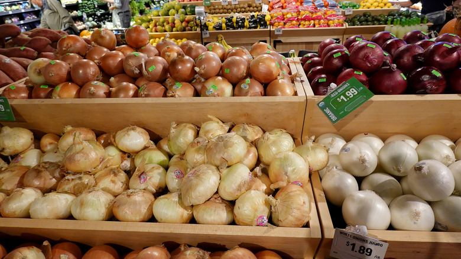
Let me know the length of the white onion at (366, 210).
A) 4.3 cm B) 2.0 cm C) 9.0 cm
=> C)
The price sign holder at (344, 100) and the brown onion at (84, 71): which is further from the camera?
A) the price sign holder B) the brown onion
=> B)
Can I get the width of the onion at (431, 180)?
A) 5.1 cm B) 8.7 cm C) 1.8 cm D) 3.0 cm
=> B)
Report the longest visible dimension of the yellow onion at (52, 206).
A) 18.0 cm B) 35.0 cm C) 9.2 cm D) 68.2 cm
=> C)
